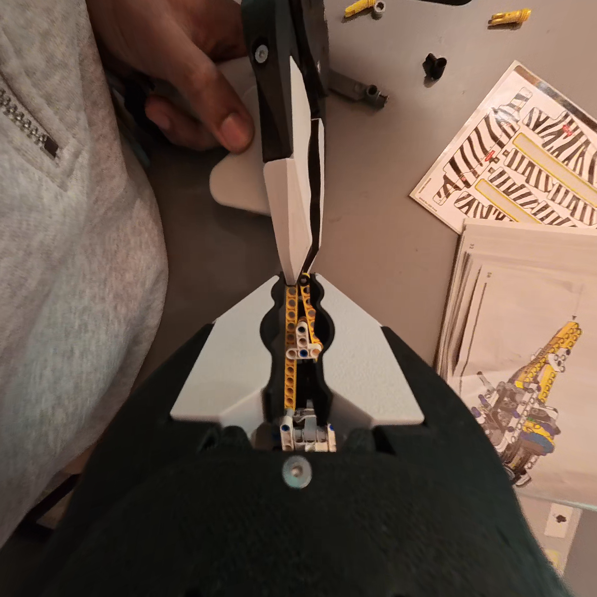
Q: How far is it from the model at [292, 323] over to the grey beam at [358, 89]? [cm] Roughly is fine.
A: 17 cm.
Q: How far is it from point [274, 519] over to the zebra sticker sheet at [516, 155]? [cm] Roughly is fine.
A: 24 cm.
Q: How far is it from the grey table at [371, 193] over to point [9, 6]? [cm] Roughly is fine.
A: 18 cm.
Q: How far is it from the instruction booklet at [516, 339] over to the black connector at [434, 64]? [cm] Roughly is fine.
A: 20 cm.
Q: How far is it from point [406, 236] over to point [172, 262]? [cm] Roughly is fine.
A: 19 cm.
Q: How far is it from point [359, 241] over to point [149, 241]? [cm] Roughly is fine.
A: 16 cm.
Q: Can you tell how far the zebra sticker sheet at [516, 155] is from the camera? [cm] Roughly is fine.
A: 17 cm.
